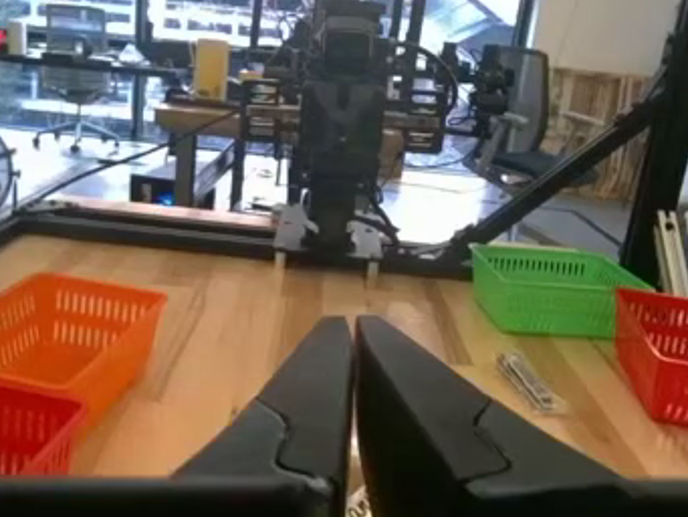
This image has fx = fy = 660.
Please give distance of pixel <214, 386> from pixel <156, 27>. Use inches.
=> 173.0 inches
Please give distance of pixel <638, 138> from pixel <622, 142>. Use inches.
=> 3.5 inches
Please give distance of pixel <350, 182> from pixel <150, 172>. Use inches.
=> 82.9 inches
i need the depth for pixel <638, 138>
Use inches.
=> 31.9 inches
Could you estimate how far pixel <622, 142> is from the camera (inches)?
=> 29.1 inches
